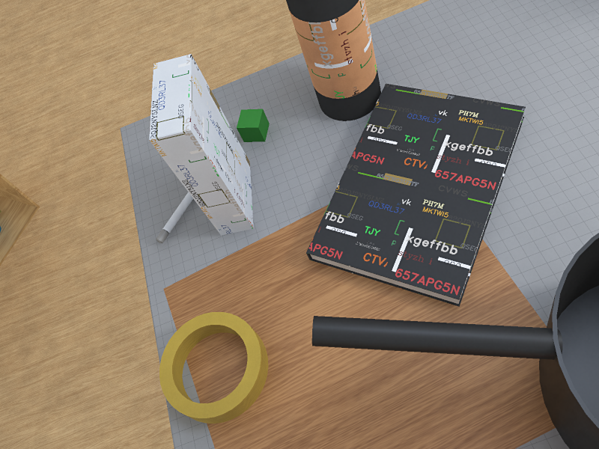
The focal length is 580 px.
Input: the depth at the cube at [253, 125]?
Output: 68.1 cm
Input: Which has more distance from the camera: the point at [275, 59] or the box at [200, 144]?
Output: the point at [275, 59]
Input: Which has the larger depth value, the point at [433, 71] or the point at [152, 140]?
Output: the point at [433, 71]
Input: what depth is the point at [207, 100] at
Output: 56.3 cm
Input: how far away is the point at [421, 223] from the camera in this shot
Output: 57.6 cm
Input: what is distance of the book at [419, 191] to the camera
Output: 59.5 cm
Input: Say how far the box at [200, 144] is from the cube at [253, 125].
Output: 17.7 cm
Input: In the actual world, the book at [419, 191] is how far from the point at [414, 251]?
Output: 6.9 cm
